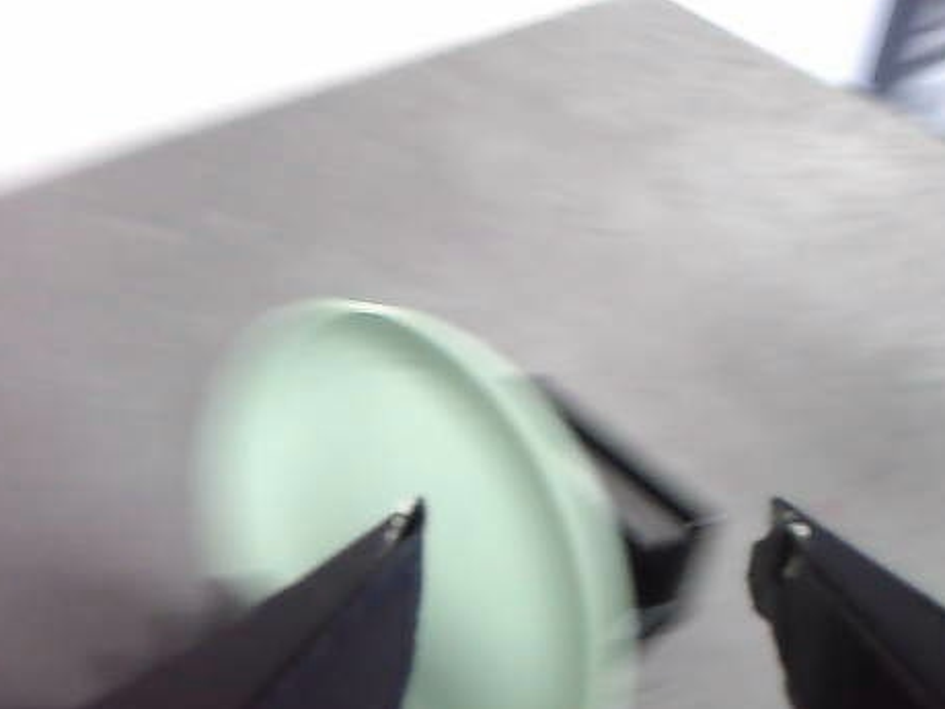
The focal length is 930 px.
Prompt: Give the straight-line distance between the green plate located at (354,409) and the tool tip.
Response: The straight-line distance between the gripper tips and the green plate is 258 mm.

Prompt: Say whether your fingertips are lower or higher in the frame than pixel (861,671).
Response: The fingertips are higher in the frame.

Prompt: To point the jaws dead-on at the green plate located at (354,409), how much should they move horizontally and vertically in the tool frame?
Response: The sideways and vertical offset from the gripper's axis to the green plate located at (354,409) is 96 mm left and 83 mm down.

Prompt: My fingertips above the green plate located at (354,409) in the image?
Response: No.

